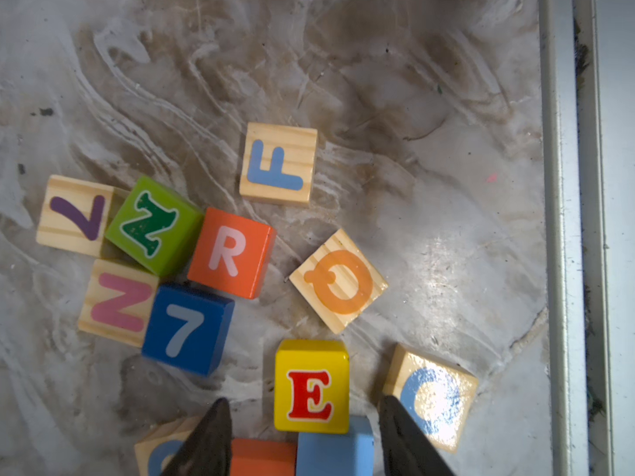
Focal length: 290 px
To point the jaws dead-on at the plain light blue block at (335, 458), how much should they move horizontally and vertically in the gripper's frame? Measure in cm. Right: 1.0 cm, down: 3.5 cm
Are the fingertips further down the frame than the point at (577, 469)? No
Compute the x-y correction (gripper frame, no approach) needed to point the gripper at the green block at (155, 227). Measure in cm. Left: 6.3 cm, up: 4.0 cm
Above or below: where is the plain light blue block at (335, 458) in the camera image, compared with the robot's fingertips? Below
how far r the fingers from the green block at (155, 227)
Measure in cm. 8.9 cm
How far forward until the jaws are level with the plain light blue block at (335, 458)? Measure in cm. 0.6 cm
